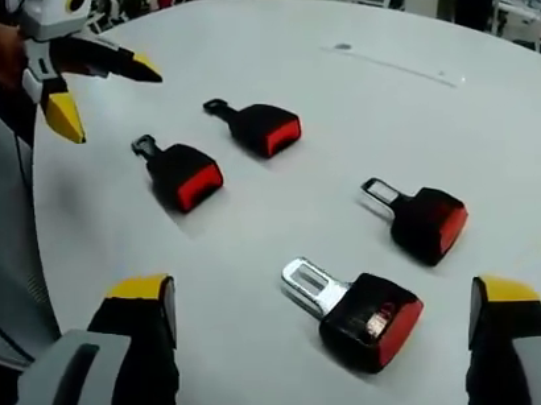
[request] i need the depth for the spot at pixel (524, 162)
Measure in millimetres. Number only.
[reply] 238
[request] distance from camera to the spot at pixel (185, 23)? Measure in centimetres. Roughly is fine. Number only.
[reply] 99
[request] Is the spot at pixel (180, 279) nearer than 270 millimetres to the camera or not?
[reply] yep
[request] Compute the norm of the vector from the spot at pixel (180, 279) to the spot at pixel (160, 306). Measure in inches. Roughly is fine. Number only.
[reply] 6
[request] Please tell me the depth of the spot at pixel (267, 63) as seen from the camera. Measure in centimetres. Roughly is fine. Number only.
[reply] 50
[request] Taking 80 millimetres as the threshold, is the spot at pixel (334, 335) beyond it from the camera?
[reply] yep
